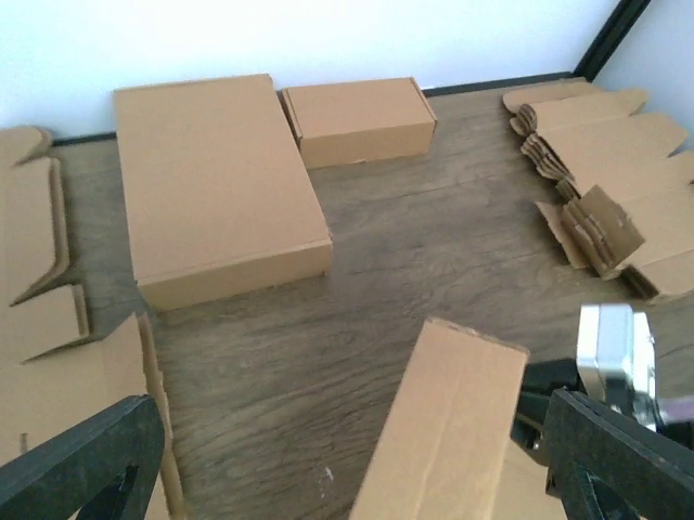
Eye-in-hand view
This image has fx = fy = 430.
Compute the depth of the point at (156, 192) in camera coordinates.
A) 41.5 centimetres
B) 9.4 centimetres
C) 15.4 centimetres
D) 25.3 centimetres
A)

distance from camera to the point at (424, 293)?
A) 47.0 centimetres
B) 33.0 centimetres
A)

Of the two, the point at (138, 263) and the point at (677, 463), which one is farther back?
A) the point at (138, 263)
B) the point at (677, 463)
A)

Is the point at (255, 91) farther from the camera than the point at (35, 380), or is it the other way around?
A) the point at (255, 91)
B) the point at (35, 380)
A)

